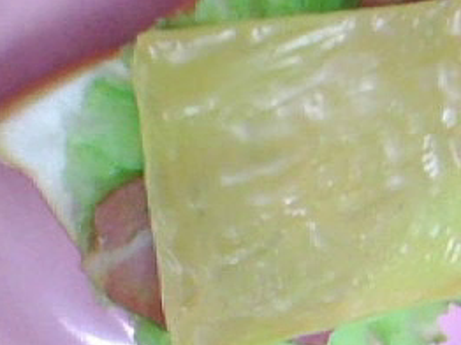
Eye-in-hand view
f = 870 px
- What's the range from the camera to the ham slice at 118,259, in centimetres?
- ~20.9 centimeters
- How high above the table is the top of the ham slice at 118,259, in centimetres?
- ~3.3 centimeters
